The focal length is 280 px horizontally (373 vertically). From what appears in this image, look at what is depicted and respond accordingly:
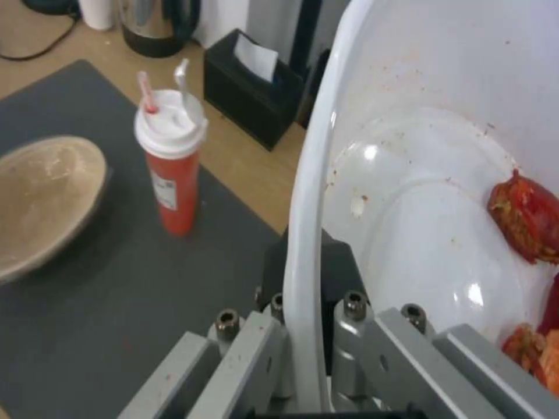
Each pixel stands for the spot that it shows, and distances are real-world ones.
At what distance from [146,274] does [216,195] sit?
17.2 centimetres

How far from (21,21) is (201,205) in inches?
22.11

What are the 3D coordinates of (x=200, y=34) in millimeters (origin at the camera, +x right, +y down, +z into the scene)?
(-214, -356, 751)

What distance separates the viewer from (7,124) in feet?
1.726

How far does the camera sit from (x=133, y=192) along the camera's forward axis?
1.731ft

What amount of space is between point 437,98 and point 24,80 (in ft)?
2.491

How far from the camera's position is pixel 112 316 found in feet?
1.401

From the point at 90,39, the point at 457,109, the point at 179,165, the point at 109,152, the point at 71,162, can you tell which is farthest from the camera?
the point at 90,39

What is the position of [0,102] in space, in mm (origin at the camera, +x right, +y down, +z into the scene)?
(-542, -159, 543)

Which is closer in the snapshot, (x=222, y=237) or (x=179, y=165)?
(x=179, y=165)

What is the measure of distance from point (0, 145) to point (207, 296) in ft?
1.414

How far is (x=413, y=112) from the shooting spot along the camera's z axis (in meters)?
0.205

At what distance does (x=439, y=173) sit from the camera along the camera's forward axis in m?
0.206

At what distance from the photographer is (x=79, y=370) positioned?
38.9 centimetres

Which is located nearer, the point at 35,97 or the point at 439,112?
the point at 439,112

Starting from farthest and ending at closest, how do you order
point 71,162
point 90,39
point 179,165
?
point 90,39 > point 71,162 > point 179,165

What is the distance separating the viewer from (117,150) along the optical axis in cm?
55.9

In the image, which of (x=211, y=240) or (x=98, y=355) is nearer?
(x=98, y=355)

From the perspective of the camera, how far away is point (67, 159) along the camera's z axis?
1.535ft

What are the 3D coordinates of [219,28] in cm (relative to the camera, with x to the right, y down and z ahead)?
(-15.4, -34.5, 70.8)

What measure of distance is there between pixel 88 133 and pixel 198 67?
291 mm

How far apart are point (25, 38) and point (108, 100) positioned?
23.3 cm

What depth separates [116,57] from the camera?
0.671m
